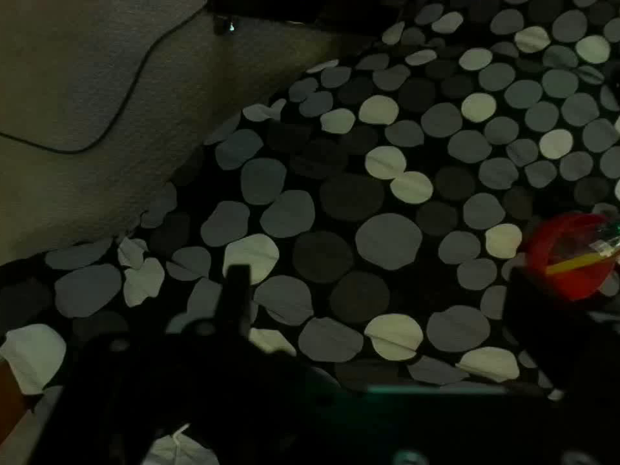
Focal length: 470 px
est. distance pixel x=208, y=35 to the dotted bedspread @ x=323, y=259: 0.8 m
pixel x=52, y=223 or pixel x=485, y=301 farther away: pixel x=52, y=223
est. distance pixel x=485, y=301 to pixel x=52, y=223: 1.1 m
